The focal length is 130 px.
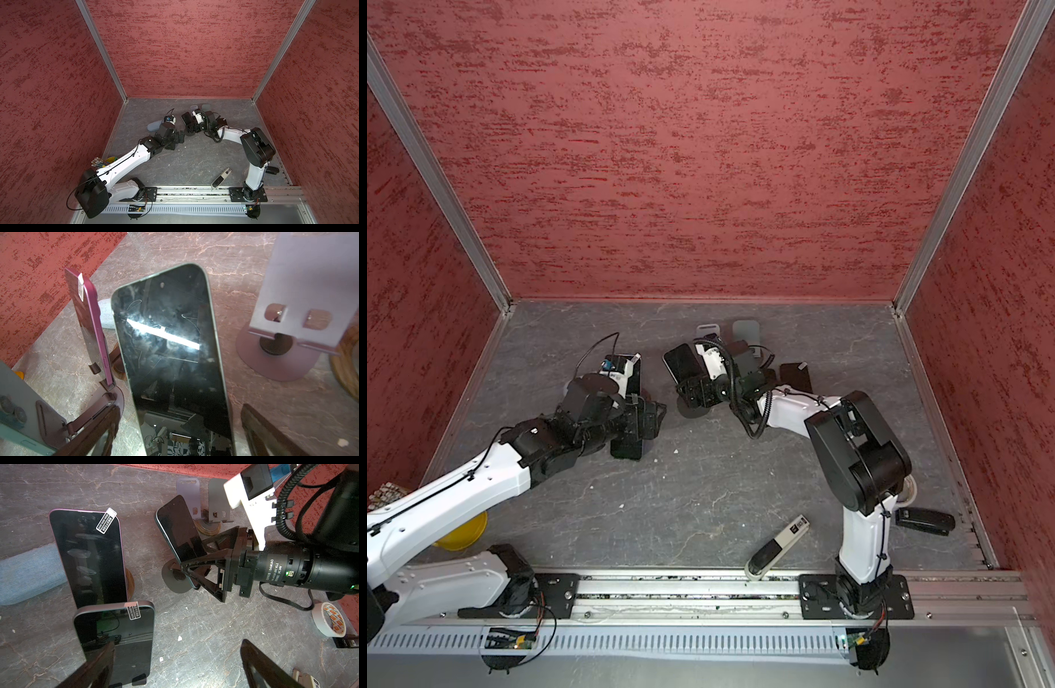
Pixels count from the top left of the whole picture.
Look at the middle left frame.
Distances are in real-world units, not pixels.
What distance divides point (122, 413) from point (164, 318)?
0.620 ft

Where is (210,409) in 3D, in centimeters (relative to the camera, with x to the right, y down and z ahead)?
(2.0, 4.0, 7.9)

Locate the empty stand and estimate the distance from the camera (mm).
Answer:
(303, 281), 95 mm

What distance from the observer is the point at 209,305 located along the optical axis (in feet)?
0.224

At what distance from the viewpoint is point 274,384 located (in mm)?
144

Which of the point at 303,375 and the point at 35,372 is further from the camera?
the point at 35,372

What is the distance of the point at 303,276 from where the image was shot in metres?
0.094

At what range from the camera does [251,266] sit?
0.220m

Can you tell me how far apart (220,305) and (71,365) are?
13.78 inches

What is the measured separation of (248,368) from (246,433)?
8.8 cm

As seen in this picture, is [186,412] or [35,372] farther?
[35,372]

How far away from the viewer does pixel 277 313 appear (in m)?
0.110

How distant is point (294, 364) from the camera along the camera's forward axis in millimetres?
144

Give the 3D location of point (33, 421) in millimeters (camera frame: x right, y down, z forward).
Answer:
(-150, 80, 132)

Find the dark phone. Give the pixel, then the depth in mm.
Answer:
(170,348), 83 mm

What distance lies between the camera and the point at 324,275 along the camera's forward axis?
0.088m

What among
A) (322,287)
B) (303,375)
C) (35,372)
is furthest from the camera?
(35,372)

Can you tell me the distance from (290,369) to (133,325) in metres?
0.174

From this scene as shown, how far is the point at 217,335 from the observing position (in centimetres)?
7.0
